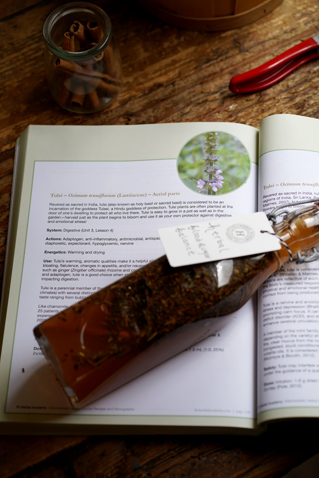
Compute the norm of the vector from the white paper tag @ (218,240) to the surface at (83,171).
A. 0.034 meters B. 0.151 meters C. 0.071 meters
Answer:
B
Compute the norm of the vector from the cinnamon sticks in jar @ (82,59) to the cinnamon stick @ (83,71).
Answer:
0.015 meters
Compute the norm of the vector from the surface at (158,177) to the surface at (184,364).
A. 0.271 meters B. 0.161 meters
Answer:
B
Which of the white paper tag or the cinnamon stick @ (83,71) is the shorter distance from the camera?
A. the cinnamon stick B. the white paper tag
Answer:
B
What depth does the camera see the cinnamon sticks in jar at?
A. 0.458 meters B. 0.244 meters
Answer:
A
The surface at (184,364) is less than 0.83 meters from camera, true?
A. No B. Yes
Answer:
B
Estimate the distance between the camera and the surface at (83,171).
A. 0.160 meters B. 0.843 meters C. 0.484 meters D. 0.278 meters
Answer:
C
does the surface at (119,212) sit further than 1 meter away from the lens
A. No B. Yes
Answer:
A
